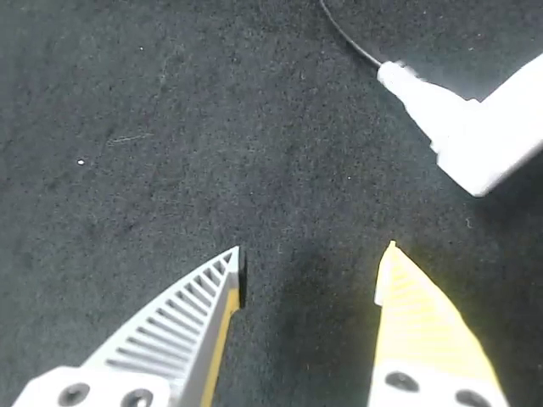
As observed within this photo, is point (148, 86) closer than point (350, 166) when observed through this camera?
No

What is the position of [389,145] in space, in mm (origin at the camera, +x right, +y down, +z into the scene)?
(51, -21, 155)

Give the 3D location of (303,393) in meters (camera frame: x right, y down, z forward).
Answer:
(0.015, 0.070, 0.138)

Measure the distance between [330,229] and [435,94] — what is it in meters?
0.064

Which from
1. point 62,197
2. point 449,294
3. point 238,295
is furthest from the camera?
point 62,197

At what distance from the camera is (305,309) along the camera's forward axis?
14.4 cm

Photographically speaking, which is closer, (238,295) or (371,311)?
(238,295)

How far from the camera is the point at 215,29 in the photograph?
0.178 m

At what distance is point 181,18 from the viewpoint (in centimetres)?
18.1

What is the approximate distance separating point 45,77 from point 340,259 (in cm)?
15.9

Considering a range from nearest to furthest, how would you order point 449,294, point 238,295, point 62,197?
1. point 238,295
2. point 449,294
3. point 62,197

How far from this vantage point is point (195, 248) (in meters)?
0.155

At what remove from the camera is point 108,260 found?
15.9 centimetres

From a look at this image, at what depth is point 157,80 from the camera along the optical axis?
0.175m

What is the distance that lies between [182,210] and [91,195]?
0.042 meters

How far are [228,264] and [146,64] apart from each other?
0.372 ft

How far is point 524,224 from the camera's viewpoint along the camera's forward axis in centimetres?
14.2

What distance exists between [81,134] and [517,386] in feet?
0.646

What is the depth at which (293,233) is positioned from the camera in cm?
15.2

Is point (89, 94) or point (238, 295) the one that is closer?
point (238, 295)

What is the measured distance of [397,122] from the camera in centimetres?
15.7

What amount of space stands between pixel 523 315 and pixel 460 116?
0.241 ft

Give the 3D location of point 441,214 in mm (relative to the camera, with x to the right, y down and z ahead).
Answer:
(68, 6, 147)
